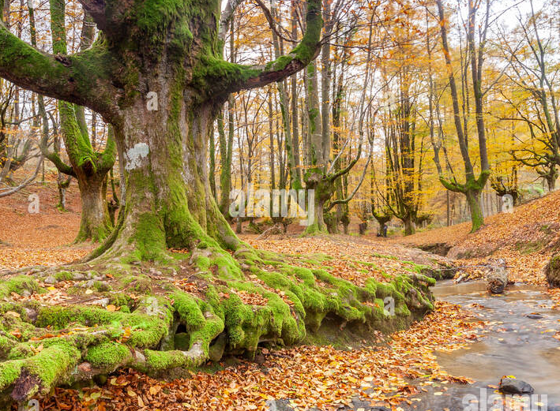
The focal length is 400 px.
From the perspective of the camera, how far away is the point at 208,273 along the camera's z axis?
5471 millimetres

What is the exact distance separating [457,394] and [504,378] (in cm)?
69

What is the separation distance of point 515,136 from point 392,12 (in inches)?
799

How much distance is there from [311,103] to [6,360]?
16122 millimetres

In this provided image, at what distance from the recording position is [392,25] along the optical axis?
9.98 meters

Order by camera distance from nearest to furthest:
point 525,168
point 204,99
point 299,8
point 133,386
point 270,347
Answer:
point 133,386 < point 270,347 < point 204,99 < point 299,8 < point 525,168

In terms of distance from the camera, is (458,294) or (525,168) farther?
(525,168)

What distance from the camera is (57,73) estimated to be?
217 inches

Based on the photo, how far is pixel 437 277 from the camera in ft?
43.0

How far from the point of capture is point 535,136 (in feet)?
78.4

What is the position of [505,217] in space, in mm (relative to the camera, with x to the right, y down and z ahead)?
(11499, 722, 20714)

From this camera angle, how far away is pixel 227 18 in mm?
7991

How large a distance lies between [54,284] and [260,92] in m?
24.8

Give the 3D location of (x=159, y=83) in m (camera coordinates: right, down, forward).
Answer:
(-1.81, -1.79, 6.14)

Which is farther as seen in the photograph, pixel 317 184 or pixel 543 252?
pixel 317 184

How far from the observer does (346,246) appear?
48.7 feet

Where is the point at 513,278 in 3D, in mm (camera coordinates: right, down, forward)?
(6718, 2178, 11523)

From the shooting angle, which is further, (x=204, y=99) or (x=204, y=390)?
(x=204, y=99)

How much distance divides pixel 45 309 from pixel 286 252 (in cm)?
725

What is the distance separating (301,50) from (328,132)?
12758 millimetres

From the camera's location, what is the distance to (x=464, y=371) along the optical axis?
18.4 feet

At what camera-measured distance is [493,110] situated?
966 inches

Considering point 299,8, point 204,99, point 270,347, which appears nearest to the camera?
point 270,347
